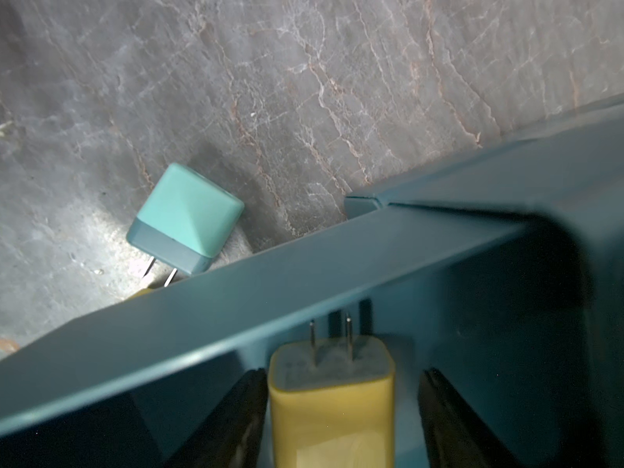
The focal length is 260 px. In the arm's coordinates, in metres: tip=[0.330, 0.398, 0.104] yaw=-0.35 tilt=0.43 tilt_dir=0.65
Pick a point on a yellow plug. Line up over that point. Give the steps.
Yellow plug: pixel (330, 382)
Going straight down, the gripper lands at: (344, 382)
Gap right in the picture: about -0.007 m
Gap up in the picture: about 0.008 m
Picture right, in the arm's axes = (cos(yaw), sin(yaw)) = (cos(-0.35), sin(-0.35)) = (0.939, -0.343)
Picture up, in the arm's axes = (-sin(yaw), cos(yaw)) = (0.343, 0.939)
Move = gap right * picture right + gap up * picture up = -0.007 * (0.939, -0.343) + 0.008 * (0.343, 0.939) = (-0.004, 0.010) m
Target = tip + move = (0.330, 0.398) + (-0.004, 0.010) = (0.326, 0.408) m
Distance to move = sqrt((-0.004)^2 + 0.010^2) = 0.011 m
Lined up already (within 0.02 m)? 0.011 < 0.02, so yes
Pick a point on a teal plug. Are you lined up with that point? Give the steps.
Teal plug: pixel (187, 217)
Going straight down, the gripper lands at: (344, 382)
Gap right in the picture: about -0.068 m
Gap up in the picture: about 0.053 m
Picture right, in the arm's axes = (cos(yaw), sin(yaw)) = (cos(-0.35), sin(-0.35)) = (0.939, -0.343)
Picture up, in the arm's axes = (-sin(yaw), cos(yaw)) = (0.343, 0.939)
Move = gap right * picture right + gap up * picture up = -0.068 * (0.939, -0.343) + 0.053 * (0.343, 0.939) = (-0.046, 0.073) m
Target = tip + move = (0.330, 0.398) + (-0.046, 0.073) = (0.284, 0.471) m
Distance to move = sqrt((-0.046)^2 + 0.073^2) = 0.086 m
Lined up (within 0.02 m)? 0.086 >= 0.02, so no
